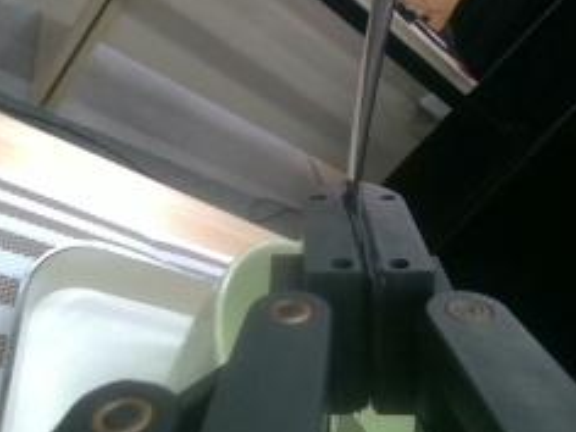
[request] How much farther from the camera is the point at (247, 255) than the point at (308, 342) (m)?
[reply] 0.10 m
[request] Based on this photo, what's the distance between the point at (325, 93) and the point at (47, 113) (m)?
[reply] 0.78 m
[request] Looking at this photo, what's the depth of the point at (325, 93) (m)?
[reply] 1.59 m
[request] Would you say the point at (433, 333) sits under 0.09 m away from the camera?
[reply] Yes
